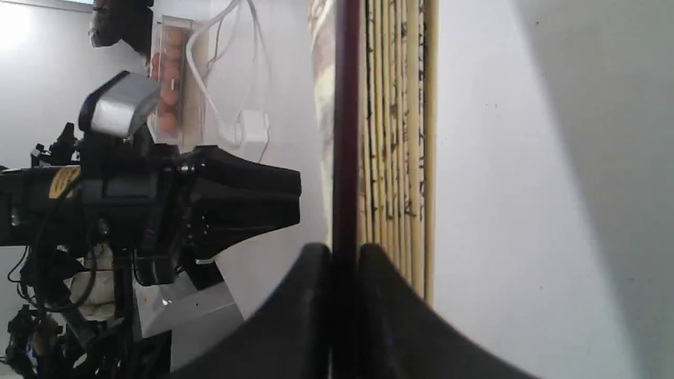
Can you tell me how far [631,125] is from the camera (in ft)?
0.668

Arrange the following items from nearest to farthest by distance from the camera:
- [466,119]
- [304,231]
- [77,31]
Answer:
[466,119] → [304,231] → [77,31]

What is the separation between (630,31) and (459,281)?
16.7cm

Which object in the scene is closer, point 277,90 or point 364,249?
point 364,249

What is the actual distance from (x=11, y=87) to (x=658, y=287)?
3534 millimetres

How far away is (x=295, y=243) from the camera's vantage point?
1.801ft

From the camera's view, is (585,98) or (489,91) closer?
(585,98)

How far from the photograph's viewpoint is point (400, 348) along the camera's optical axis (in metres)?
0.070

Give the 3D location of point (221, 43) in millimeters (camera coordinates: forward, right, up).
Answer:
(899, -224, 225)

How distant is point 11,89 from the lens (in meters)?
2.951

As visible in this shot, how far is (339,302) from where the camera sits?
4.01 inches

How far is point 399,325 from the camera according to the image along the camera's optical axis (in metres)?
0.077

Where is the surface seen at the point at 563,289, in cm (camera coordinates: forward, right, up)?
(23.2, 10.6, -6.0)

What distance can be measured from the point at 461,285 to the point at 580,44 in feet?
0.503

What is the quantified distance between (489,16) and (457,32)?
28mm

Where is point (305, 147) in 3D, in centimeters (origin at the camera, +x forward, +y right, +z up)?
(52.8, -4.0, 1.7)

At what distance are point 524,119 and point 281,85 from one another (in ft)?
1.287

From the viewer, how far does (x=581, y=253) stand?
22.3 centimetres

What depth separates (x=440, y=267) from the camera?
1.033 feet

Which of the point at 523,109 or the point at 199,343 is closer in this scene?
the point at 523,109

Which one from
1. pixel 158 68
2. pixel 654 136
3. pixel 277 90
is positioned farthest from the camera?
pixel 158 68

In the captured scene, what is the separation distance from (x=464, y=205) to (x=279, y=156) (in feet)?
1.137

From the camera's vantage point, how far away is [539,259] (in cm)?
24.4
